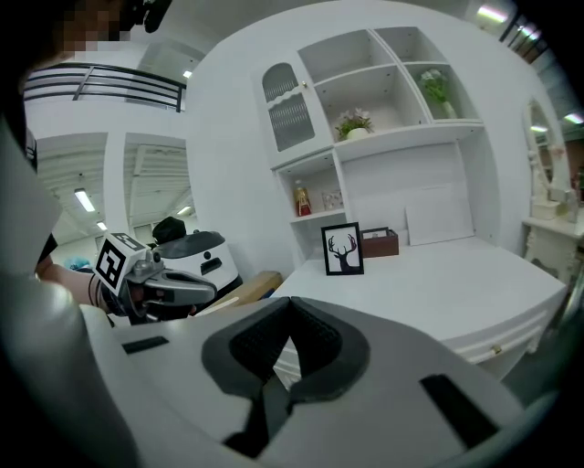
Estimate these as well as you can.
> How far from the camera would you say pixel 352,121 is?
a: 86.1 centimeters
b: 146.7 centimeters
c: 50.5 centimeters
c
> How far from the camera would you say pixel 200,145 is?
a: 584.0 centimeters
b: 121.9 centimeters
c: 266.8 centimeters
b
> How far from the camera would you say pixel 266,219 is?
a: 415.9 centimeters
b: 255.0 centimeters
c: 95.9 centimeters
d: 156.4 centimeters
c
